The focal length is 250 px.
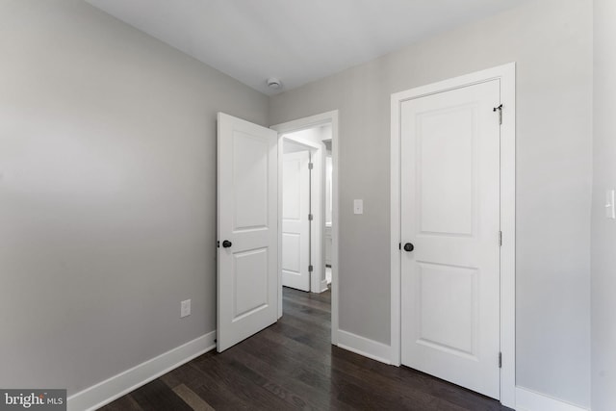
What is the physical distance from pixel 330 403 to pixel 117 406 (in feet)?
4.26

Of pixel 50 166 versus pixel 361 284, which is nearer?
pixel 50 166

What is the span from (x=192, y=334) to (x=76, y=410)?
2.45 feet

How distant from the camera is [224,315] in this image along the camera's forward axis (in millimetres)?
2170

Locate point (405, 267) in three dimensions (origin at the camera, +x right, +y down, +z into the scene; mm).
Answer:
(746, 471, 1941)

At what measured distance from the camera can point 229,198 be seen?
222cm

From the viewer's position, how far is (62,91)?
144cm

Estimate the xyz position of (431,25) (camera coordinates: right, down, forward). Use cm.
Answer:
(83, -121, 171)

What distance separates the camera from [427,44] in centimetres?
185

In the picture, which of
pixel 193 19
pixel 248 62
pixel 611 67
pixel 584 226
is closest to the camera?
pixel 611 67

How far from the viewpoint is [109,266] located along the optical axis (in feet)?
5.32

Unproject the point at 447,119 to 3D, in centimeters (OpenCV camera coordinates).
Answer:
(97, -60, 178)

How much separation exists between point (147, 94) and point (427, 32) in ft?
6.64

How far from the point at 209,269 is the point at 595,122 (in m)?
2.69

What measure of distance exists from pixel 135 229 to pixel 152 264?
0.28 meters

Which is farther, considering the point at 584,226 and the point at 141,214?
the point at 141,214

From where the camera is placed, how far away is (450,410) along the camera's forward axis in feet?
4.99

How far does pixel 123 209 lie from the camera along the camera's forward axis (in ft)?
5.51

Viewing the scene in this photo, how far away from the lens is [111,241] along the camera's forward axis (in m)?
1.62

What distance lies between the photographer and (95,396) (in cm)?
154

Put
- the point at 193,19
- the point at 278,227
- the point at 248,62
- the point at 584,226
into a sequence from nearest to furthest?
the point at 584,226, the point at 193,19, the point at 248,62, the point at 278,227

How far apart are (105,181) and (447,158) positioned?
2.26 metres

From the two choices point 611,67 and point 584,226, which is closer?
point 611,67
